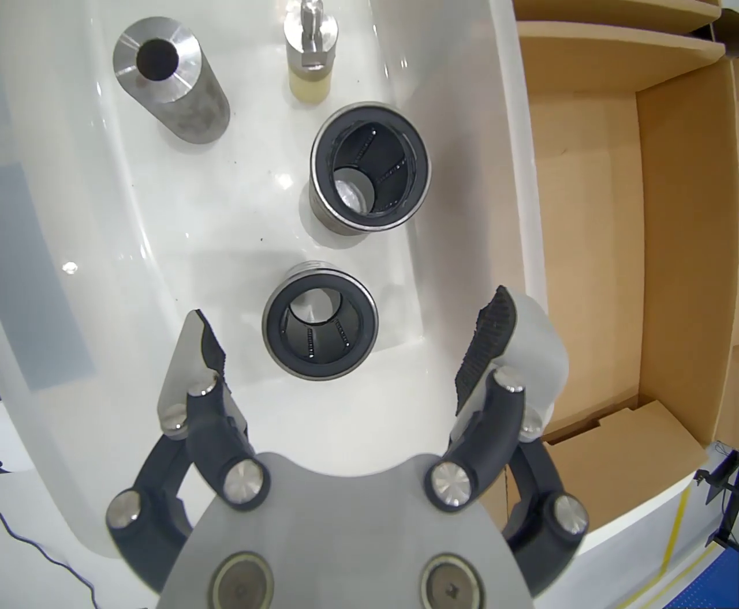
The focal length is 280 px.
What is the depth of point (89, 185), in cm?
15.5
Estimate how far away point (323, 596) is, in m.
0.04
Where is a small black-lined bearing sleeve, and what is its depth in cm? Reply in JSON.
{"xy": [321, 320], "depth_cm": 19.5}
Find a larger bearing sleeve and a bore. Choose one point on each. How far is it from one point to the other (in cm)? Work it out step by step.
Larger bearing sleeve: at (369, 167), depth ~ 16.3 cm
Bore: at (157, 59), depth ~ 11.3 cm
Offset across the image ~ 9.9 cm
Depth offset = 16.3 - 11.3 = 5.0 cm
Straight-line distance = sqrt(offset across the image**2 + depth offset**2) = sqrt(9.9**2 + 5.0**2) = 11.1 cm
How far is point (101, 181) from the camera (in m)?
0.16
